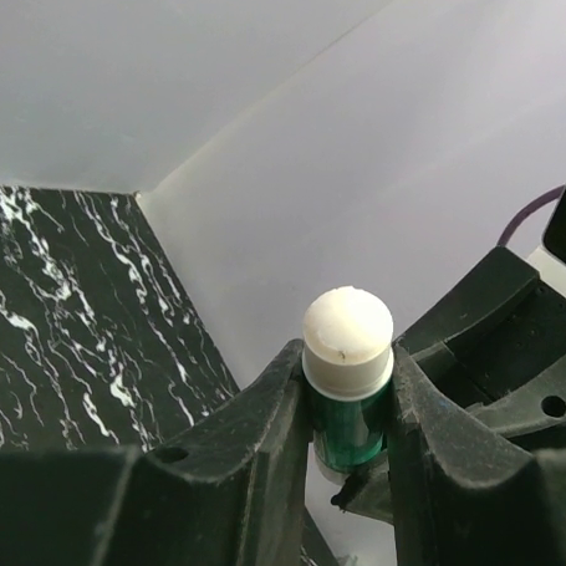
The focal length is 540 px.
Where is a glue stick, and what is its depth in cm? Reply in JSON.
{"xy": [348, 326], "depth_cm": 10.3}
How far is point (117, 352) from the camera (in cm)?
67.9
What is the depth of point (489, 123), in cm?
75.4
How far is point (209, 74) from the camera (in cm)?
71.7
